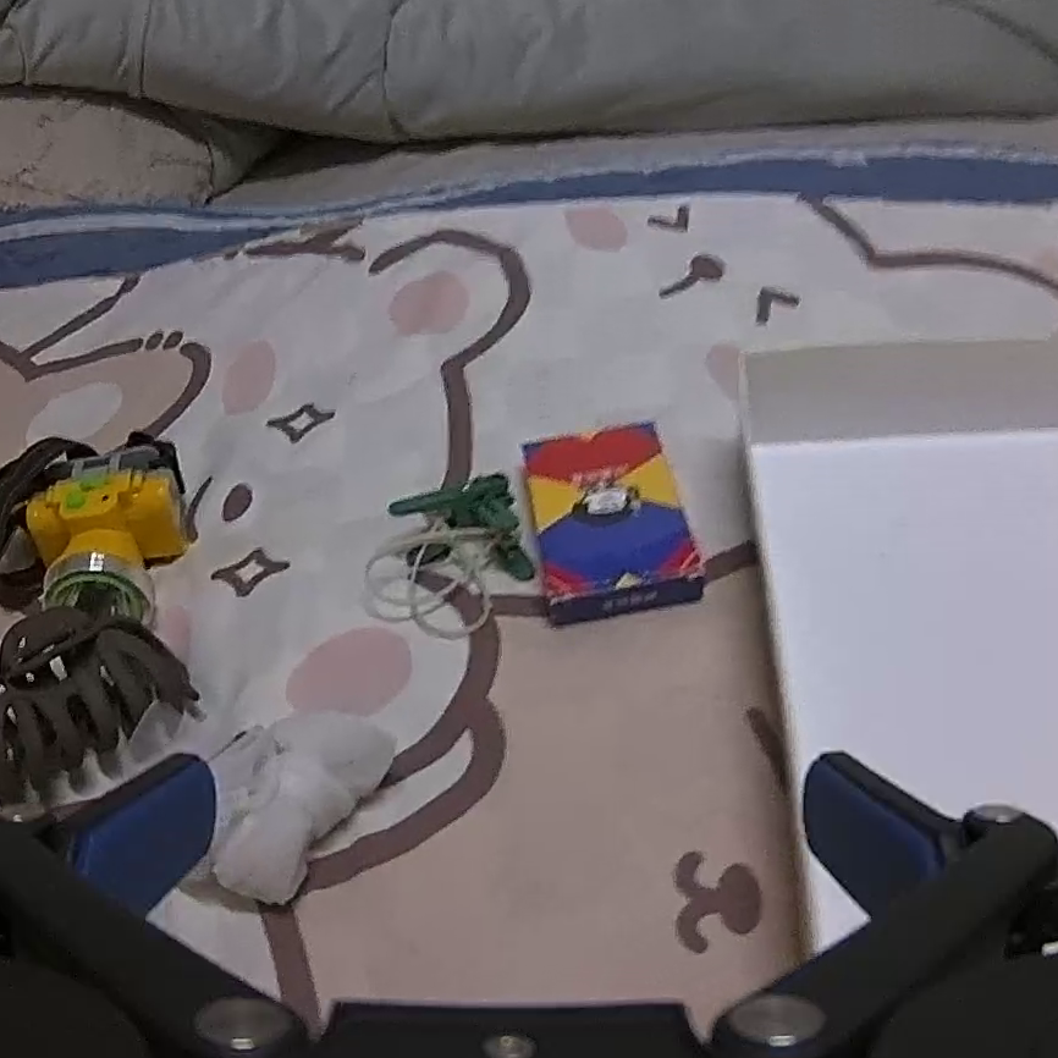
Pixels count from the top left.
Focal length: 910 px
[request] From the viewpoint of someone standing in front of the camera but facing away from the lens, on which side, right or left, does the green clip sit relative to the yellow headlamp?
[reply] right
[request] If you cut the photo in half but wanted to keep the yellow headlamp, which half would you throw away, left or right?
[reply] right
